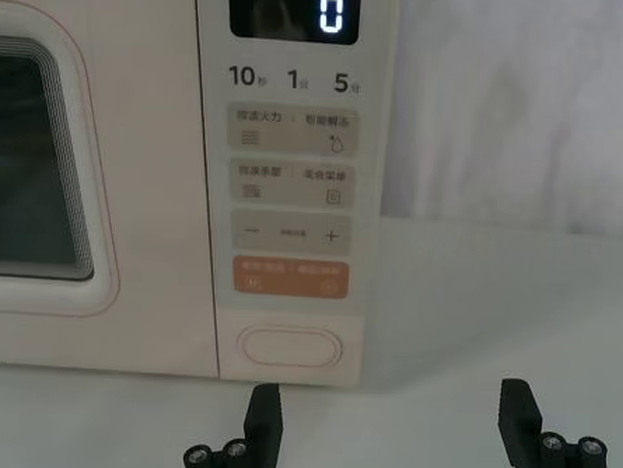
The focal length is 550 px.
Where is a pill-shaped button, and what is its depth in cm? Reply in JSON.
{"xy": [289, 348], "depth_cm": 34.3}
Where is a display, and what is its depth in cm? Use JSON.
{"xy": [294, 11], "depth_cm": 24.6}
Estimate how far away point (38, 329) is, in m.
0.344
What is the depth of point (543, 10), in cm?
53.5
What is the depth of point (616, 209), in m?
0.625
